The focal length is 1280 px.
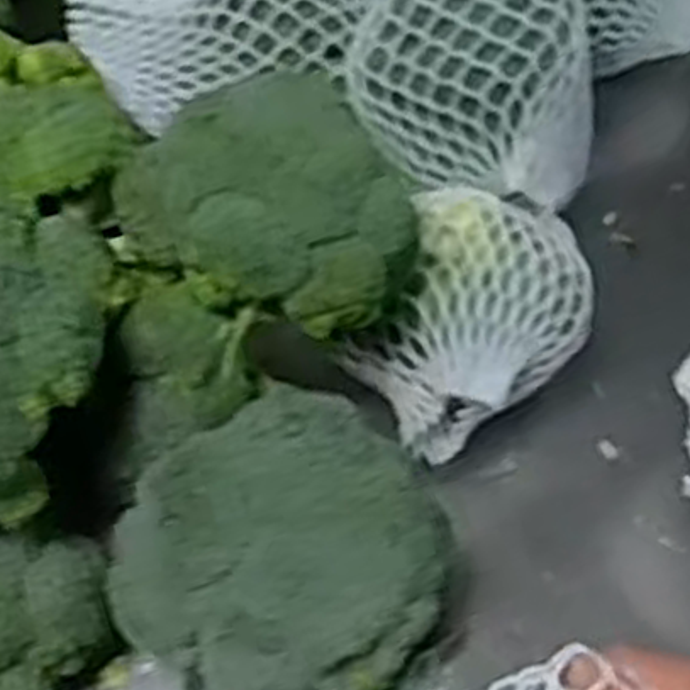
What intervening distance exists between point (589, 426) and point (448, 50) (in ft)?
0.63

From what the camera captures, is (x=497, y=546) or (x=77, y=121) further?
(x=497, y=546)

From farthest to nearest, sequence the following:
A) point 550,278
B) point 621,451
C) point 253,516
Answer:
point 621,451, point 550,278, point 253,516

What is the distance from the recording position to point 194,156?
1.651 ft

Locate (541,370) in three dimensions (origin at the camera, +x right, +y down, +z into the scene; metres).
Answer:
(0.088, 0.012, 0.582)

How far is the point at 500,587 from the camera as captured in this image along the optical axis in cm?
61.8

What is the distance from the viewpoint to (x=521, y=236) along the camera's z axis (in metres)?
0.57

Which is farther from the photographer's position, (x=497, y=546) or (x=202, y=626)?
(x=497, y=546)

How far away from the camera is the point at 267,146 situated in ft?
1.63

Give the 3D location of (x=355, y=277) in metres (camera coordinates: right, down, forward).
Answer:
(0.004, -0.026, 0.504)

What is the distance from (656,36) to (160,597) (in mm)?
403

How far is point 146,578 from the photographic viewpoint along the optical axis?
509mm

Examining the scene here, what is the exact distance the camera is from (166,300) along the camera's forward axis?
0.52 meters

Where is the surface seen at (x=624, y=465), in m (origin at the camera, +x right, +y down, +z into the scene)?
(0.134, 0.058, 0.620)

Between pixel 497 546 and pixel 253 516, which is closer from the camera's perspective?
pixel 253 516

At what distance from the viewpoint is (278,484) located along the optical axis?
491 millimetres

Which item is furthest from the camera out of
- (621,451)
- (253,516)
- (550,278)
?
(621,451)

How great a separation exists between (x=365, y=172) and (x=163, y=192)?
79mm

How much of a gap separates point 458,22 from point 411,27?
0.02m

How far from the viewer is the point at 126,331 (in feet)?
1.70

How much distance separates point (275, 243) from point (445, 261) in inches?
4.17

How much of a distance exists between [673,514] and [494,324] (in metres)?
0.13

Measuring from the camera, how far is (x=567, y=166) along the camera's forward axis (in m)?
0.62
